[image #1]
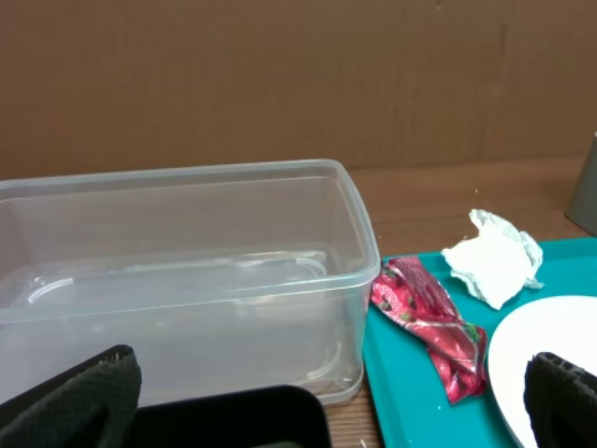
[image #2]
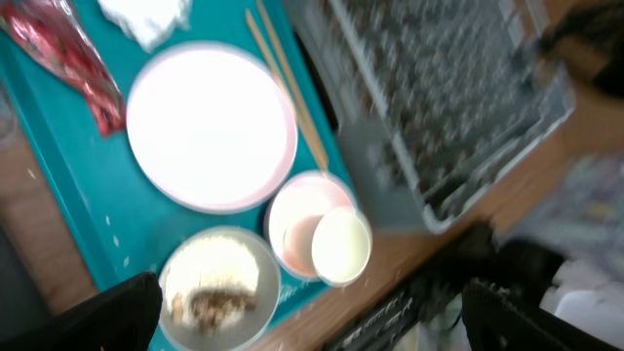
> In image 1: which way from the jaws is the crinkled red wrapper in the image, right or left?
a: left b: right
b
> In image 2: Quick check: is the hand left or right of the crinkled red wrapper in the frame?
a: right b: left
a
